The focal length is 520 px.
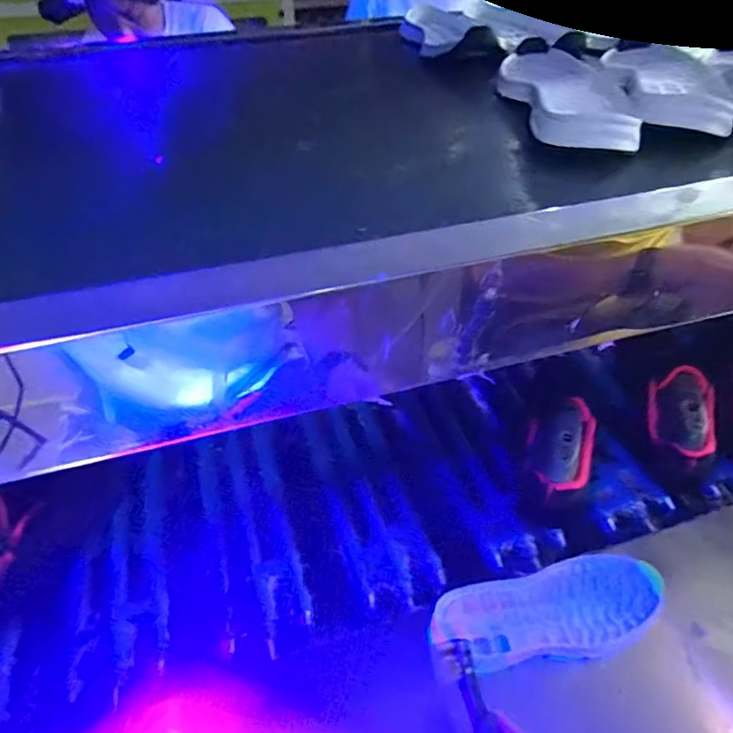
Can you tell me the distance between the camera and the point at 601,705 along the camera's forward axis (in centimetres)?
47.6

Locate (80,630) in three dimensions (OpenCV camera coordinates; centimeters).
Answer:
(-28.0, 25.8, 50.7)

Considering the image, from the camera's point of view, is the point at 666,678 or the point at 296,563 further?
the point at 296,563

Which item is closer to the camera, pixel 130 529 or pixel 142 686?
pixel 142 686

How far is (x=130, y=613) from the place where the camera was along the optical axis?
1.715 feet

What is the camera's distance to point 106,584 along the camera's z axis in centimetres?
53.8

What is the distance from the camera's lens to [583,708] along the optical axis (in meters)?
0.49

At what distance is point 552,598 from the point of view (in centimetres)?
47.2

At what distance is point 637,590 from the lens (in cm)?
47.3

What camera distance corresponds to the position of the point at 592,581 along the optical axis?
48.4cm

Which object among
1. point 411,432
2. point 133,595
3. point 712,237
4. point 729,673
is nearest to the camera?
point 729,673

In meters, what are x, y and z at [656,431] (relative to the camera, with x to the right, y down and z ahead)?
(0.326, 0.074, 0.583)

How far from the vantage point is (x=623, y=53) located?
0.56 metres

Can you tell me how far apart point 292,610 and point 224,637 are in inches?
2.69

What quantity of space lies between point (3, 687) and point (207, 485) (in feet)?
0.84

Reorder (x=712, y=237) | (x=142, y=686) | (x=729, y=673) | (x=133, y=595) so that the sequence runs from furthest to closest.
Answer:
(x=712, y=237), (x=133, y=595), (x=142, y=686), (x=729, y=673)

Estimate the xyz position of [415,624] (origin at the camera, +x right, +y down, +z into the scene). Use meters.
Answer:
(0.046, 0.245, 0.493)

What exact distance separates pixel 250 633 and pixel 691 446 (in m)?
0.49

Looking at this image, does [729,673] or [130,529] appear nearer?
[729,673]

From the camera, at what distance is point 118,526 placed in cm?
57.5

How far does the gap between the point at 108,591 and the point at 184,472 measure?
150 mm

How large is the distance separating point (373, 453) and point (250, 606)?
23.4 cm

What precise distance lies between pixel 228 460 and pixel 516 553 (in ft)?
1.17
